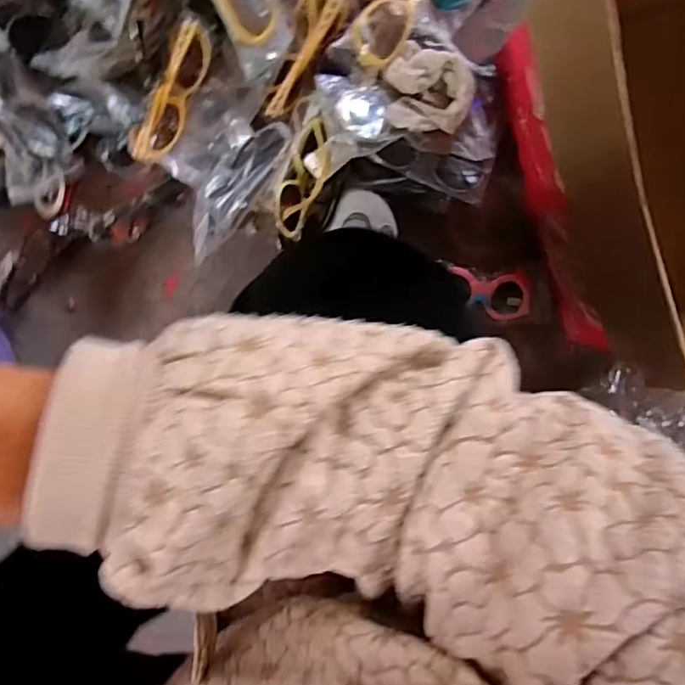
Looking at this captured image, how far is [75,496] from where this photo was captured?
0.583ft

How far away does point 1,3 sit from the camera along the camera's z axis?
590mm

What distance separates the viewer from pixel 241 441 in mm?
169

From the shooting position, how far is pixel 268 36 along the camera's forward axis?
57.7 centimetres

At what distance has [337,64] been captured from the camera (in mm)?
595

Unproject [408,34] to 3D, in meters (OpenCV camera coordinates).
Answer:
(0.073, -0.340, 0.601)

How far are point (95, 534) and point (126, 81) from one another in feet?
1.861

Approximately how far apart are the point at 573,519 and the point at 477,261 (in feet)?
1.887

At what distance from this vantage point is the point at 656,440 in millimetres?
199

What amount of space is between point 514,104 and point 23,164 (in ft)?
1.799

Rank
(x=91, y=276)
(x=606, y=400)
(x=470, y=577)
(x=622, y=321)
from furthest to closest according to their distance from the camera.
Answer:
1. (x=606, y=400)
2. (x=91, y=276)
3. (x=622, y=321)
4. (x=470, y=577)

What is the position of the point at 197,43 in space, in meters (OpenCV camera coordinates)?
(-0.149, -0.309, 0.563)

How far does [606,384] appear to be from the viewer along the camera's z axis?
0.714m

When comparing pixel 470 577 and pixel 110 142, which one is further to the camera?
pixel 110 142

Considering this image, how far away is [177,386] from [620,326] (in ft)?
1.566

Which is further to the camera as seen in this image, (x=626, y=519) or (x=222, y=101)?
(x=222, y=101)

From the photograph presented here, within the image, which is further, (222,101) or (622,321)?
(222,101)

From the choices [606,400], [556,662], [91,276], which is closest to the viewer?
[556,662]

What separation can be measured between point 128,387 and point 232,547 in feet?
0.206

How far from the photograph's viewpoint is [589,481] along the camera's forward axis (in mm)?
177

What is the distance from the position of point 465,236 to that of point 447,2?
0.894 feet

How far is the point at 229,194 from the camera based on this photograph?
0.595 metres

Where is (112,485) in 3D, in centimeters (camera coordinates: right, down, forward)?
(-7.2, 4.4, 17.8)
